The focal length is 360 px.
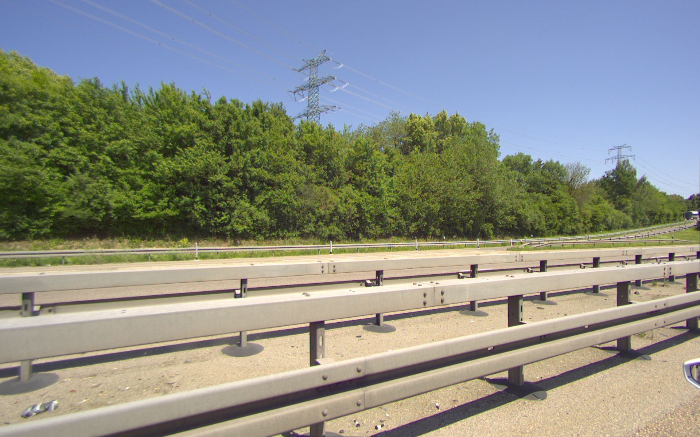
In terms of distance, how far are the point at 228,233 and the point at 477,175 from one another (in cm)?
3242

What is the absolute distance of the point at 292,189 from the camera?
31838 millimetres

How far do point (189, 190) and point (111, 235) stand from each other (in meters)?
5.71

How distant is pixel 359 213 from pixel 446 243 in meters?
10.2

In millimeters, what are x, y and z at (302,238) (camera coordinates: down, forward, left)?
(1532, 32629, 4570)

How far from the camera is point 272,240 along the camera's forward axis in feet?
101

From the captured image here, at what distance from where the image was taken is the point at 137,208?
24.4 metres

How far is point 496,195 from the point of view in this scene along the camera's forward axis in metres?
51.3

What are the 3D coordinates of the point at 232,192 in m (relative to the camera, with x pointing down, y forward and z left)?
(-2.23, 28.71, 9.58)

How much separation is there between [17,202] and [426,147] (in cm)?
3751

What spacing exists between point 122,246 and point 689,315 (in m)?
23.6

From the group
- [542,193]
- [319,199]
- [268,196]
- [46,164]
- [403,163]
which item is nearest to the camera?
[46,164]

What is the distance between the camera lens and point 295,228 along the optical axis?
33091mm

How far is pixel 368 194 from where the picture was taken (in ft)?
123

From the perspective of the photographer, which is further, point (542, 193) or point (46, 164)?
point (542, 193)

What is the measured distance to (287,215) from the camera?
105ft

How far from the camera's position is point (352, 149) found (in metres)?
39.6

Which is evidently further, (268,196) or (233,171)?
(268,196)

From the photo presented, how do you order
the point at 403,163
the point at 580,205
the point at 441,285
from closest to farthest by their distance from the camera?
1. the point at 441,285
2. the point at 403,163
3. the point at 580,205

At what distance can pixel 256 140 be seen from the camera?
31925 mm

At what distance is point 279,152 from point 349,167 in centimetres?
977

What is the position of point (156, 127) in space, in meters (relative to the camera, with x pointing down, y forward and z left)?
(-6.50, 25.84, 14.10)

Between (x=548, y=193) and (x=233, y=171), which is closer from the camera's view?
(x=233, y=171)
